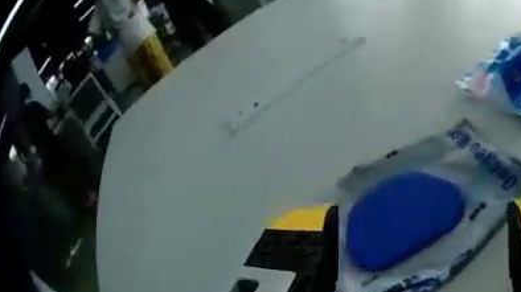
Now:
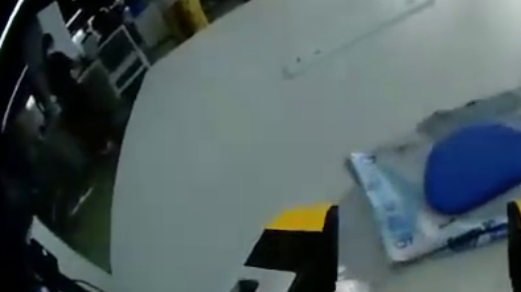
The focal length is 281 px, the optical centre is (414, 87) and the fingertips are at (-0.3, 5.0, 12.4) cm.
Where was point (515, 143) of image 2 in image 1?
[437, 193]
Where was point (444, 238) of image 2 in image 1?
out of view
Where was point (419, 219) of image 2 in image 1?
[343, 278]
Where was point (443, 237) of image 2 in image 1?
out of view
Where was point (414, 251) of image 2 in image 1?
out of view
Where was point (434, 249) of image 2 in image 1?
out of view
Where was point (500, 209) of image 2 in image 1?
[424, 262]
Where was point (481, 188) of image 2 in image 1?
[403, 243]
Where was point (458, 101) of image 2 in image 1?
[379, 152]
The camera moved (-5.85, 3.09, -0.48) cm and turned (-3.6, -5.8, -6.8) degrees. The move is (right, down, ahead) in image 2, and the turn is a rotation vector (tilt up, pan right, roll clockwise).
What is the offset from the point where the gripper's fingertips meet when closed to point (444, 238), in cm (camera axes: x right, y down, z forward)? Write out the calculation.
Match in image 1: out of view, so can't triangulate
Estimated depth ≈ 18.8 cm
Right of the camera ≈ 2.3 cm
Down from the camera ≈ 11.3 cm
From the fingertips = (right, down, depth) − fingertips = (2.3, 11.3, 18.8) − (-0.3, 5.0, 12.4) = (2.6, 6.3, 6.4) cm
Is that point where the fingertips would close? no
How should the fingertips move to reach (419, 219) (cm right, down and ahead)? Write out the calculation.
Match in image 1: (343, 278)
Lens distortion: too large to triangulate
Estimated depth ≈ 20.3 cm
Right of the camera ≈ 0.4 cm
Down from the camera ≈ 10.4 cm
From the fingertips = (right, down, depth) − fingertips = (0.4, 10.4, 20.3) − (-0.3, 5.0, 12.4) = (0.7, 5.4, 7.9) cm
Is that point where the fingertips would close? no
